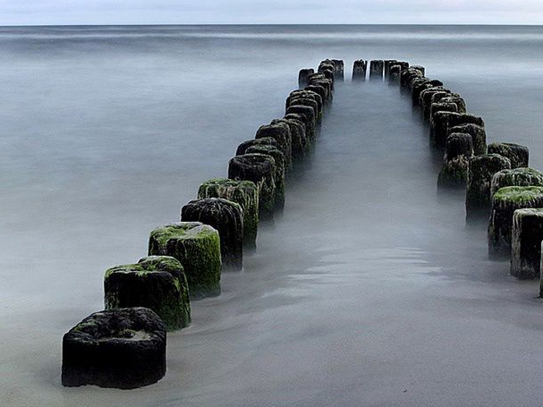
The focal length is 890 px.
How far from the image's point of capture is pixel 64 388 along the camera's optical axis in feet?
10.5

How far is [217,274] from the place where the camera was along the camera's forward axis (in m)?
4.53

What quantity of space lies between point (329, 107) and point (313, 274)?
1068cm

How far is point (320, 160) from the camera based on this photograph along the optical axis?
32.6 feet

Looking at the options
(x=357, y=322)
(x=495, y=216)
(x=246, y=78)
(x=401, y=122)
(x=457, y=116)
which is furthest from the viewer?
(x=246, y=78)

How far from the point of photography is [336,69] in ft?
77.4

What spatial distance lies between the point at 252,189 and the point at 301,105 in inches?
185

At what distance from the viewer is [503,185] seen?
5438mm

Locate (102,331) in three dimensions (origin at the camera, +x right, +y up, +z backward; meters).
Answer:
(-0.59, -0.44, -3.17)

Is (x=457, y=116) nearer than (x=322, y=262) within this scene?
No

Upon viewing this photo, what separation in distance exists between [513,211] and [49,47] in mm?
48088

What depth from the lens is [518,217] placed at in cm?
456

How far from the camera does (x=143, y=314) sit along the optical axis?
322 cm

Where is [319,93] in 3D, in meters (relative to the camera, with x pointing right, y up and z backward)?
(0.76, 1.72, -13.88)

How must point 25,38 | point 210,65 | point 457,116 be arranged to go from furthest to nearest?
1. point 25,38
2. point 210,65
3. point 457,116

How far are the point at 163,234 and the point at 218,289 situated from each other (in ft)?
1.39

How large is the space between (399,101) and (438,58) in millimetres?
22201

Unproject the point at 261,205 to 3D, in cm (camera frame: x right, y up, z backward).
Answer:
(-7, -1, -654)

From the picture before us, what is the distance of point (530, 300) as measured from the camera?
13.7 ft

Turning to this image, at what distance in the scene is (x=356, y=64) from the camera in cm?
2425

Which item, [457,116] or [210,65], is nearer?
[457,116]

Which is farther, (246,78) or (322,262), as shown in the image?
(246,78)

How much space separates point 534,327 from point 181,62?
105 feet
